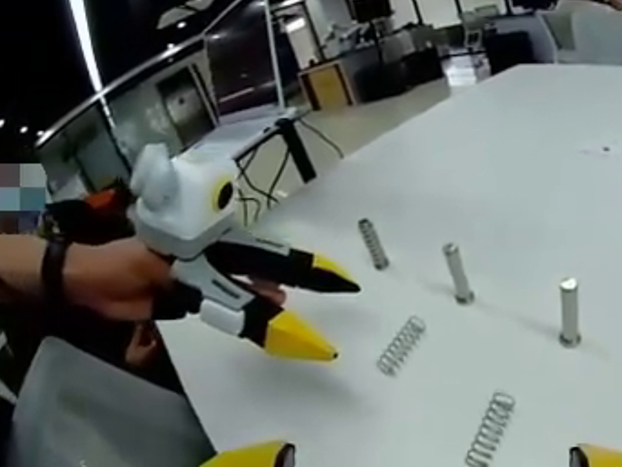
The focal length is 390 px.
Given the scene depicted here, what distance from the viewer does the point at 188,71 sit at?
5.62 metres

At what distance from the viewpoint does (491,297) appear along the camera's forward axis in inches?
11.83

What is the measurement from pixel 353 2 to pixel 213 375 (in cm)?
553.0

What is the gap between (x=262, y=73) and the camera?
64.0 cm

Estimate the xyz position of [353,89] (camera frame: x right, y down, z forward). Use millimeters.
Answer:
(475, -1927, 4920)

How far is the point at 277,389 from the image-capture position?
33.1 centimetres

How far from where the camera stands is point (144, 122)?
18.165ft

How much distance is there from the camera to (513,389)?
21.9 cm

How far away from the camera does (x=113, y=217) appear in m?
1.04

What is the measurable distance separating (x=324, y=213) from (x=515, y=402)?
0.43m

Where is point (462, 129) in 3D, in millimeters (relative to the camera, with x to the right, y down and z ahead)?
(274, -203, 670)

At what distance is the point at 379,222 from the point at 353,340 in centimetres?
20.4

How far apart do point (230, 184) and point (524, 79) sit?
35.85 inches

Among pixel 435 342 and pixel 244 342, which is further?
pixel 244 342

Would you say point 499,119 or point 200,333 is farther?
point 499,119

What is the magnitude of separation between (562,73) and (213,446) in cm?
109.4

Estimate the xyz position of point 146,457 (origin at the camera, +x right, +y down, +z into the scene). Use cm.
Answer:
(-16.3, 18.5, 28.3)

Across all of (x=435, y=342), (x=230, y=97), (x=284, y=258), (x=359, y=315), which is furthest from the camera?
(x=230, y=97)

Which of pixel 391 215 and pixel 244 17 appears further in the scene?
pixel 244 17

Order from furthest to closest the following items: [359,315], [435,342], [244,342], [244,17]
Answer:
1. [244,17]
2. [244,342]
3. [359,315]
4. [435,342]

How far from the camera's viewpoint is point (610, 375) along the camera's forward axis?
185 millimetres

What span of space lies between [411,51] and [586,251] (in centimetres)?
536.6

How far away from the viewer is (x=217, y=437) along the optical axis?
316 millimetres
